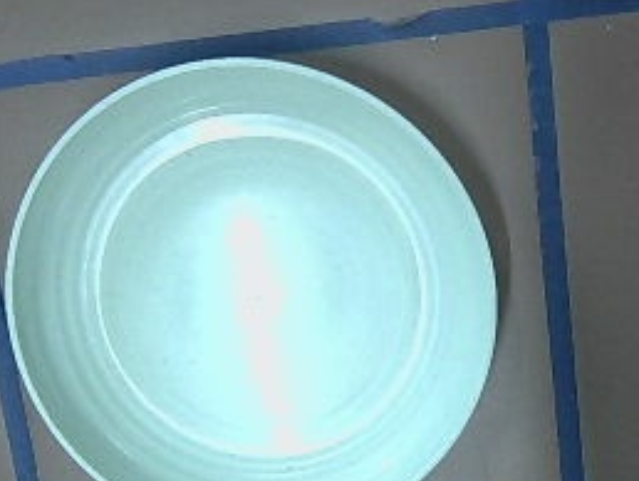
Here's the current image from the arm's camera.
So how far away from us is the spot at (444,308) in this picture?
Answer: 46.7 centimeters from the camera.
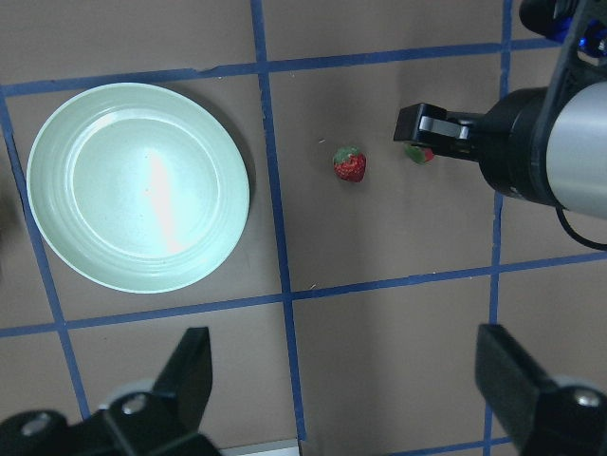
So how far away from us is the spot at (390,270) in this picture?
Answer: 48.9 centimeters from the camera.
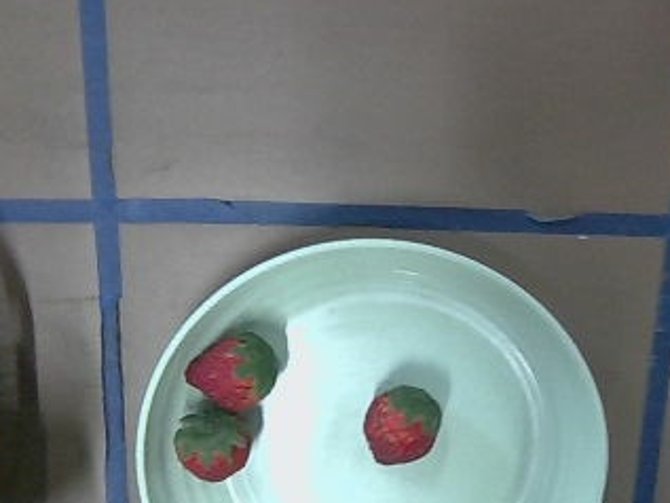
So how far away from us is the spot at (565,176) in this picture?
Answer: 40.0 centimeters from the camera.
